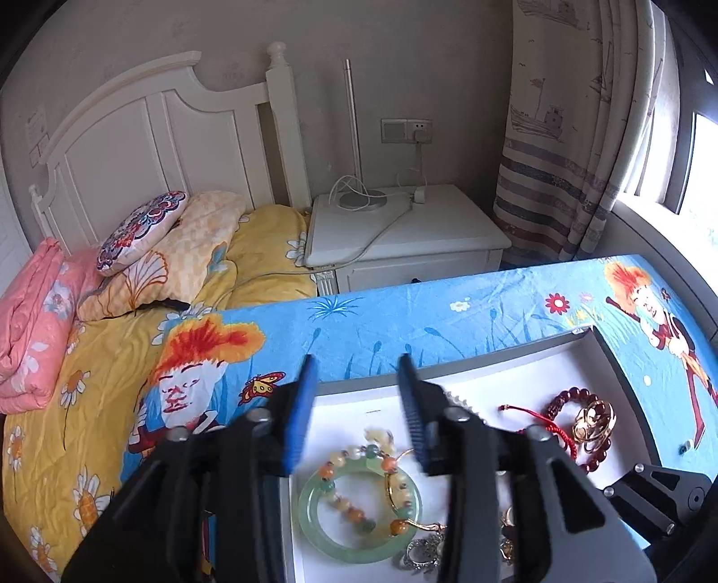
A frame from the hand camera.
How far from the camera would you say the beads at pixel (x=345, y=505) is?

0.147 m

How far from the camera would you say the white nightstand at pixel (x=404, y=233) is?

0.666 m

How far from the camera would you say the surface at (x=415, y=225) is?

0.693 m

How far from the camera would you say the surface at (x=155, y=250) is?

0.574 m

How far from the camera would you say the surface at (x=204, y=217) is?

0.693 m

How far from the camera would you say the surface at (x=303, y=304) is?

0.297 m

